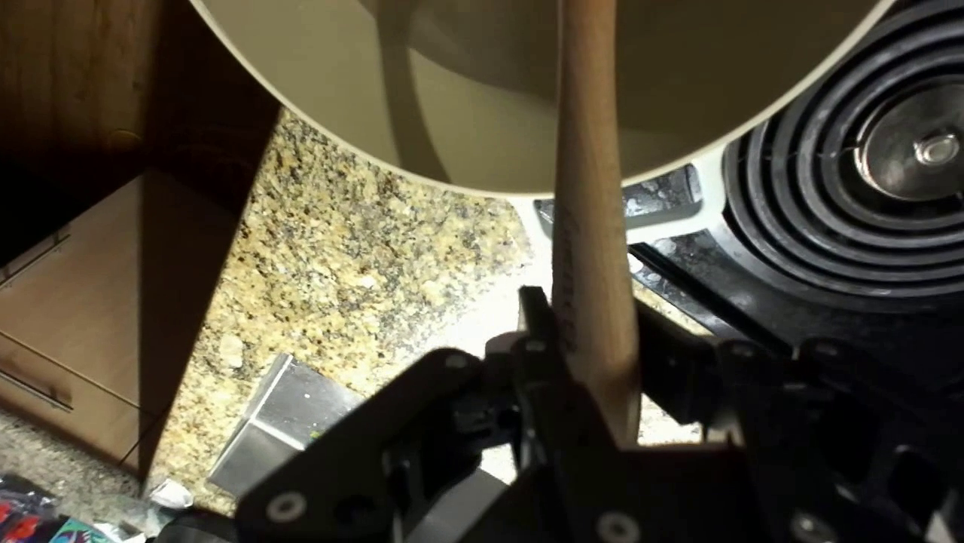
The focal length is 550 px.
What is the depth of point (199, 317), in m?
1.395
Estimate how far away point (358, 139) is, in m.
0.224
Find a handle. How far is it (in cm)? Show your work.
Position in the image: (590, 270)
Opposite edges: (554, 225), (623, 220)
Size in pixels = sqrt((623 - 554)^2 + (225 - 220)^2) = 69 px
Actual size ≈ 1.8 cm
Distance from the camera = focal length * actual size / size in pixels = 550 * 1.8 / 69 = 14.3 cm
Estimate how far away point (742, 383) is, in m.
0.104
